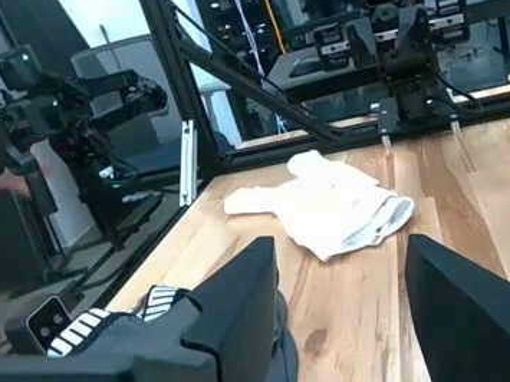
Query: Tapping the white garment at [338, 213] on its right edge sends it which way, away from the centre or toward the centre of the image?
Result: toward the centre
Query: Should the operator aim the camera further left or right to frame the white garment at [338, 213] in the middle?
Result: right
